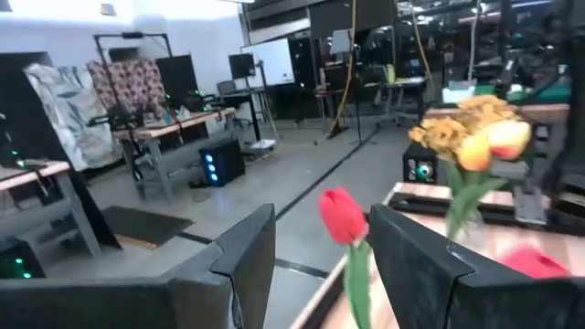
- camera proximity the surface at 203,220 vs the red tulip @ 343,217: The red tulip @ 343,217
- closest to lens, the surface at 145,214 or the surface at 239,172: The surface at 145,214
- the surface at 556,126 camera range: 3.9 ft
